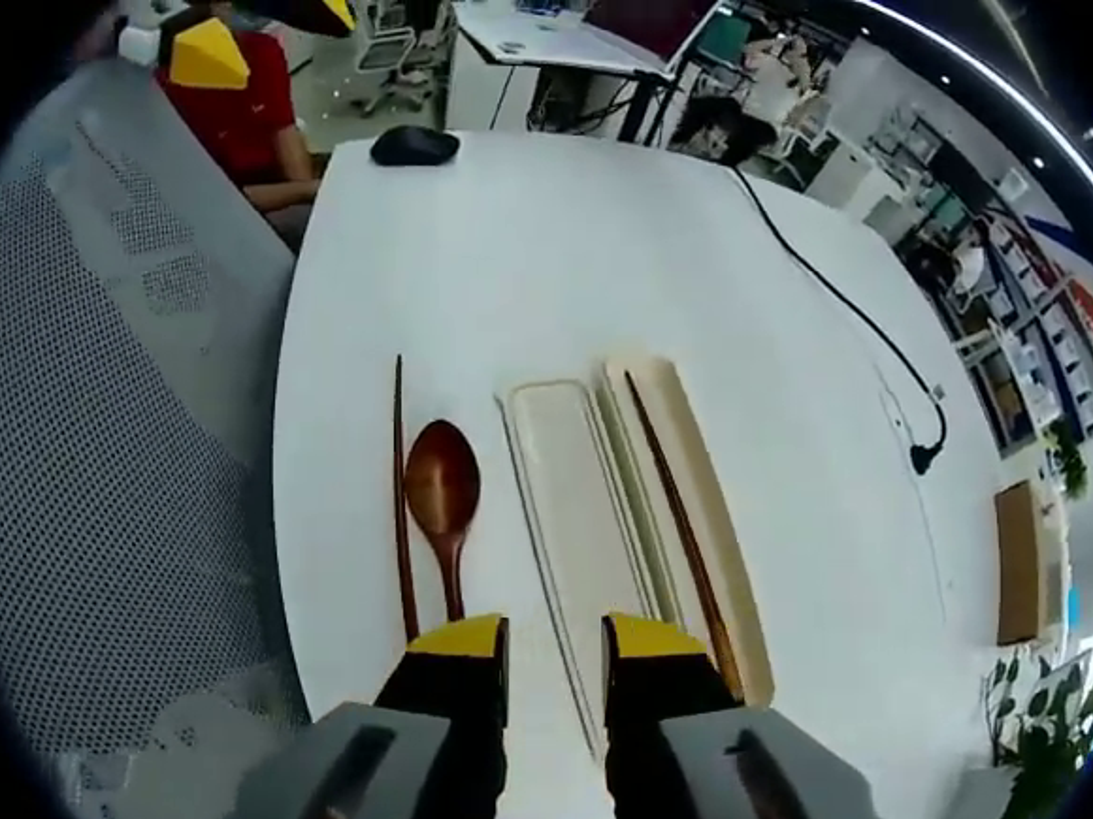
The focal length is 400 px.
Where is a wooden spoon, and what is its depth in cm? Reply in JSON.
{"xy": [443, 471], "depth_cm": 20.2}
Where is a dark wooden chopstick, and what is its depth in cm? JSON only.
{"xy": [711, 612], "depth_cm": 20.4}
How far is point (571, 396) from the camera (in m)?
0.25
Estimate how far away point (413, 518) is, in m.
0.20
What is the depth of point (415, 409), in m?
0.23
